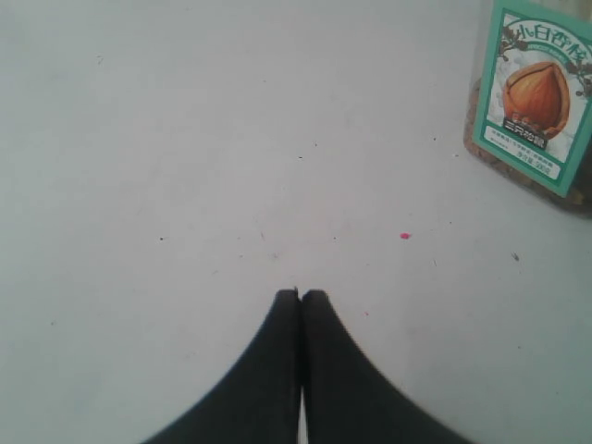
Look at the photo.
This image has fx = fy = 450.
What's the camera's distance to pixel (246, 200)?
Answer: About 30.4 cm.
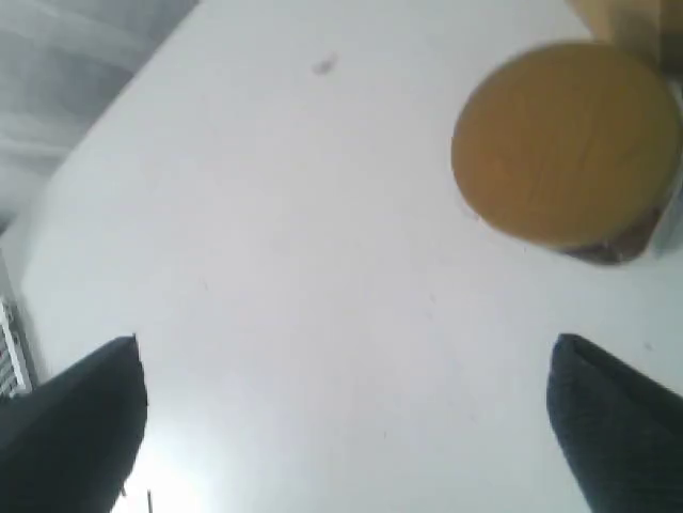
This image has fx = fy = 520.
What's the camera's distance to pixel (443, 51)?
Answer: About 44.9 cm.
